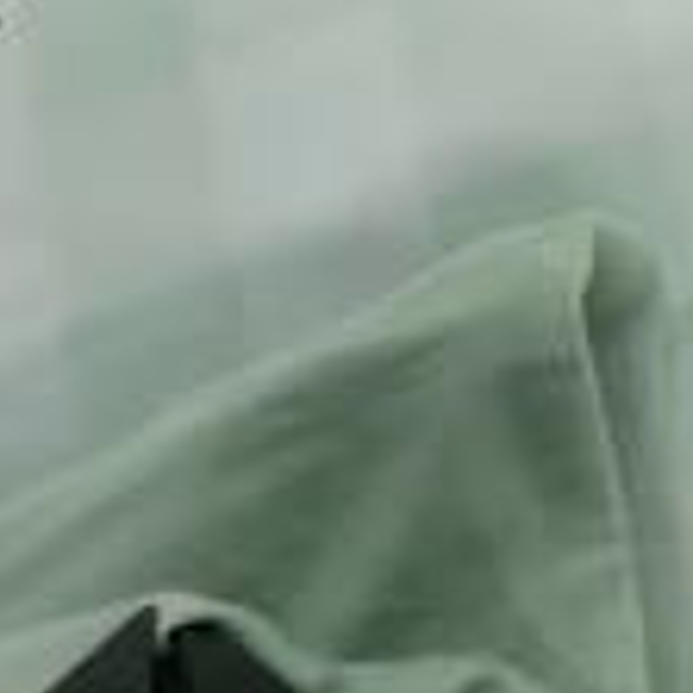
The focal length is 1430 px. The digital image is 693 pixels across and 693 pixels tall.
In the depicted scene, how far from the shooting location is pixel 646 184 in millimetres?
258

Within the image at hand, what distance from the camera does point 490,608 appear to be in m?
0.246

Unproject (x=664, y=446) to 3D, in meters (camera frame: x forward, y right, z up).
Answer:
(0.247, 0.052, -0.017)

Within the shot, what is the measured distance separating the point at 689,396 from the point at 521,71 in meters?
0.069

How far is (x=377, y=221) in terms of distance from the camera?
278 mm

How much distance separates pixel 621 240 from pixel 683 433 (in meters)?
0.035

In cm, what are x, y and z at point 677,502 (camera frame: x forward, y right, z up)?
(24.5, 5.4, -2.6)

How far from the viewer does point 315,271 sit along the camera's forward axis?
281mm

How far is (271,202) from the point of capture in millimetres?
288

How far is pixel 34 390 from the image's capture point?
300 millimetres

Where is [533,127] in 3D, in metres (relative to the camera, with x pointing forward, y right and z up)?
(0.269, 0.034, 0.040)

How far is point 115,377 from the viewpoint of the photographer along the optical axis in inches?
11.56

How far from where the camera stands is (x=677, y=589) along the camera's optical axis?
0.241 metres

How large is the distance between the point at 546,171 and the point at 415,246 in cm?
2.7

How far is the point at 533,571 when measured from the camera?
0.246 meters

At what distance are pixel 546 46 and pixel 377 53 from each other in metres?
0.033
